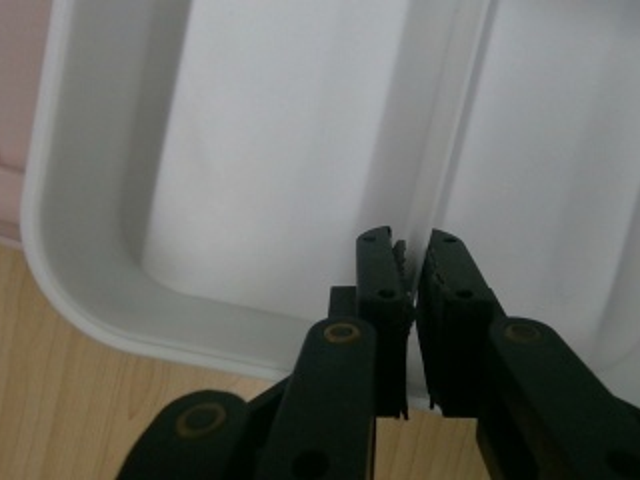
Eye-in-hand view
lens-to-pixel (19, 315) distance	27.8 cm
lens-to-pixel (137, 361) distance	27.0 cm
lens-to-pixel (445, 447) distance	24.8 cm
lens-to-pixel (107, 389) distance	27.4 cm
lens-to-pixel (83, 339) distance	27.4 cm
lens-to-pixel (43, 449) distance	28.1 cm
pixel (131, 437) camera range	27.2 cm
3D distance between pixel (107, 389) and pixel (137, 361)	2.6 cm
